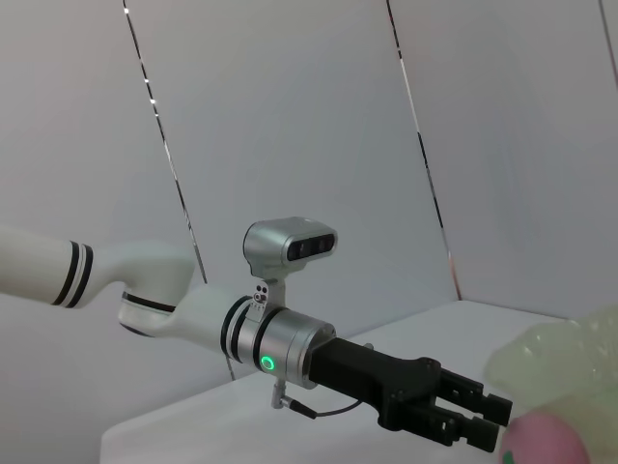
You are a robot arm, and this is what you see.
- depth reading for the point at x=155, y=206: 852 mm
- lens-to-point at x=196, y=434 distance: 704 mm
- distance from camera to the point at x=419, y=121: 950 mm
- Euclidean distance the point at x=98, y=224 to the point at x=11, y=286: 365 mm
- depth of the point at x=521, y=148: 747 mm
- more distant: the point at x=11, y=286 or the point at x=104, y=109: The point at x=104, y=109
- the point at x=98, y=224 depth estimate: 831 mm
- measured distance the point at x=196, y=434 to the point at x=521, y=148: 535 mm
